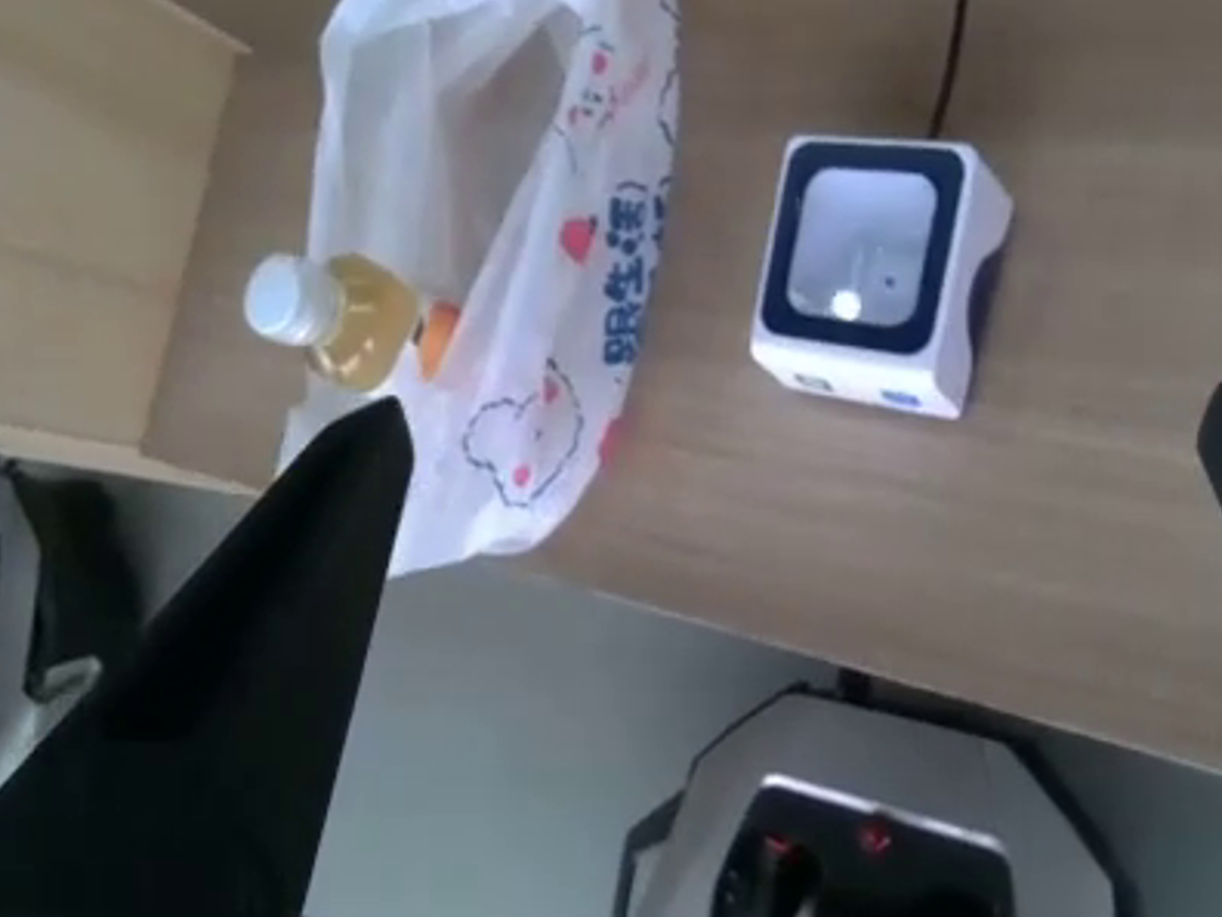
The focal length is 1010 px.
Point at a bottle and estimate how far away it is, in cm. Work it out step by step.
Position in the image: (337, 310)
Endpoints: (317, 372), (375, 267)
Apparent span = sqrt((375 - 317)^2 + (372 - 267)^2) = 120 px
Physical span ≈ 5.8 cm
Distance from the camera = focal length * physical span / apparent span = 1010 * 5.8 / 120 = 48.8 cm
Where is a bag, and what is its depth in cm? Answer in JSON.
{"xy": [495, 146], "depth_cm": 61.8}
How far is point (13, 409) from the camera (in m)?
0.705
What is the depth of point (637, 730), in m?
1.367
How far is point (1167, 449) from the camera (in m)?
0.432
